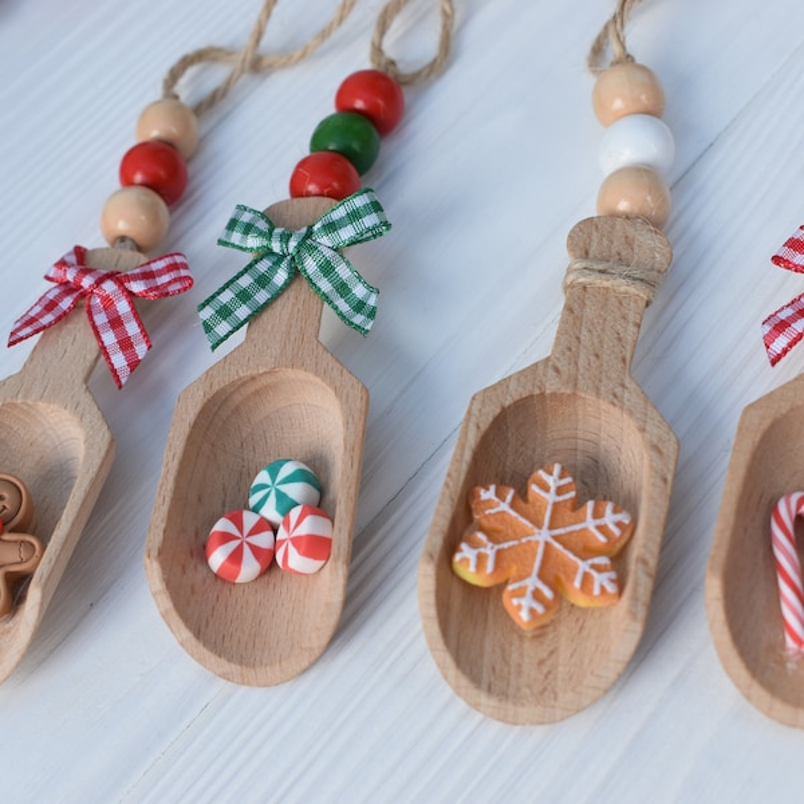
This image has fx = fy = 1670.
Looking through the camera, the natural wood bead at pixel (627,93) is about 27.3 centimetres away.
The distance of the gingerbread snowflake cookie at pixel (543,546) from the small wooden scoop at pixel (600,462) is about 1.8 centimetres.
The distance from the camera to the small wooden scoop at pixel (600,462) comes out to 24.1 centimetres.
The estimated depth of the ribbon knot at pixel (296,259) from the camera is 26.1 centimetres.
The estimated depth of the jute twine loop at pixel (615,278) from the camera is 24.7 centimetres.
In the real scene, the ribbon knot at pixel (296,259) and the jute twine loop at pixel (615,278) are separated by 5.0 centimetres, point to point.
